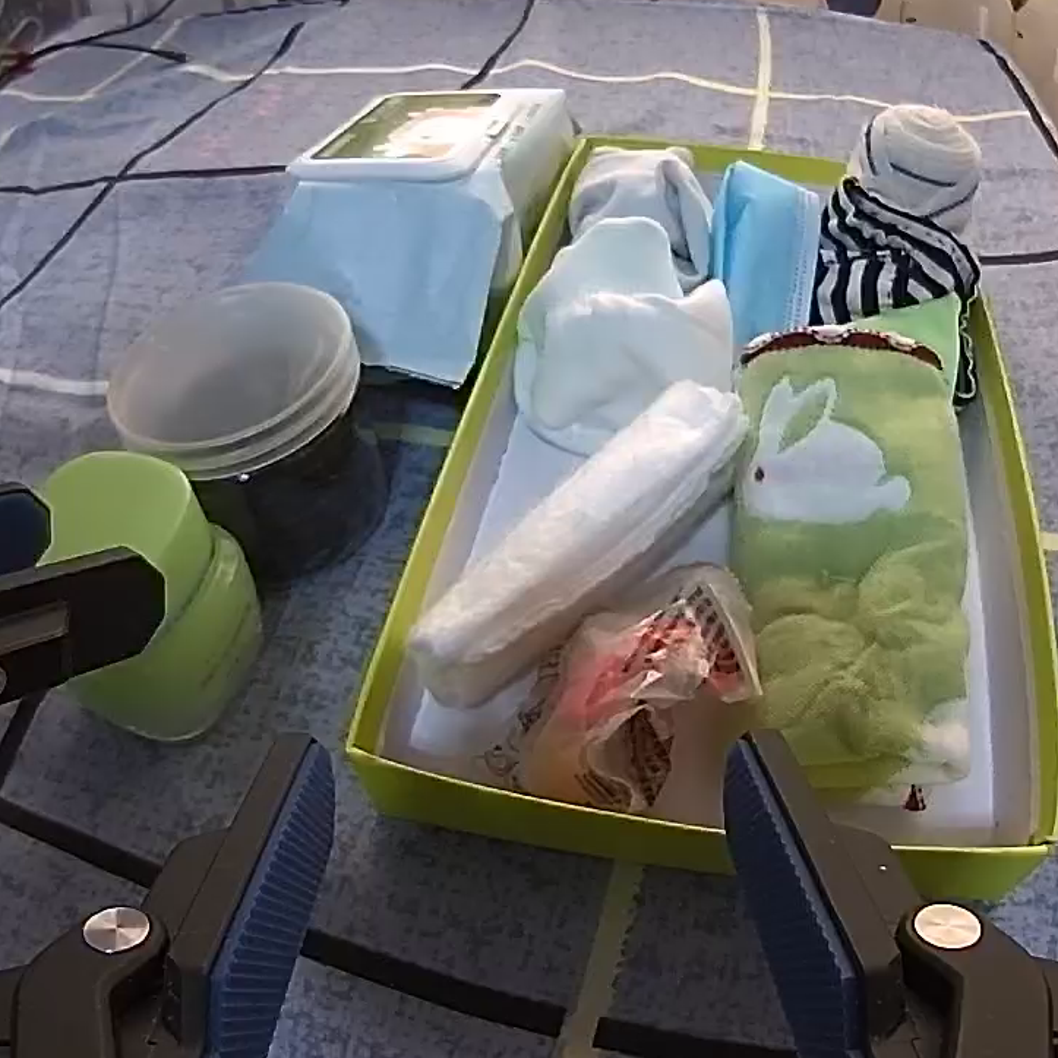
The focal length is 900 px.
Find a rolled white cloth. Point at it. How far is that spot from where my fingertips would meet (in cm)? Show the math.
Where the fingertips would meet: pixel (529, 768), depth ≈ 12.9 cm
Rolled white cloth: pixel (600, 521), depth ≈ 20.0 cm
Ahead = object depth − fingertip depth = 20.0 − 12.9 = 7.1 cm
Right of the fingertips ≈ 1.6 cm
Down from the fingertips ≈ -3.6 cm
Total distance = √(ahead² + right² + down²) = √(7.1² + 1.6² + (-3.6)²) = 8.1 cm
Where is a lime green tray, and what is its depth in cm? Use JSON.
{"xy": [1023, 550], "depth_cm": 20.5}
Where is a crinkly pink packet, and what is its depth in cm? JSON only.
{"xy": [644, 682], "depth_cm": 17.5}
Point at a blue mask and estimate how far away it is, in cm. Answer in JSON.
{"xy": [761, 236], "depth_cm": 26.9}
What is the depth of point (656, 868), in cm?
18.8
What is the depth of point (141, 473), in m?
0.202
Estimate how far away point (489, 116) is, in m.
0.301
